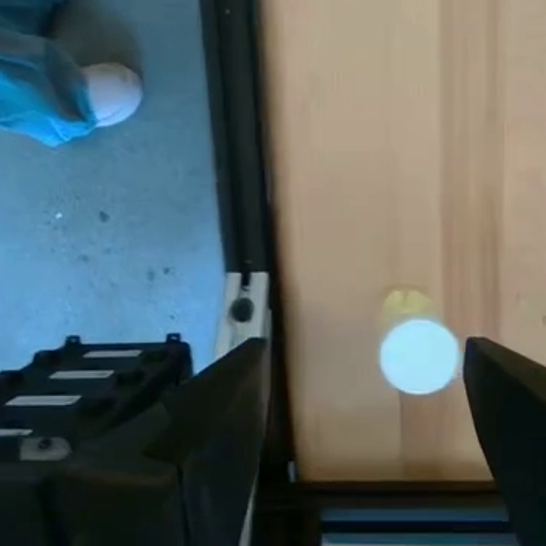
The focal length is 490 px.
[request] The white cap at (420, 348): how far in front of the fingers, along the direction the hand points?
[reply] 46 mm
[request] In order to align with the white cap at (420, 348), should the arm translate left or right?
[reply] right
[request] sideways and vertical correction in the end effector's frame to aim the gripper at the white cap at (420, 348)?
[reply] right by 19 mm, down by 27 mm
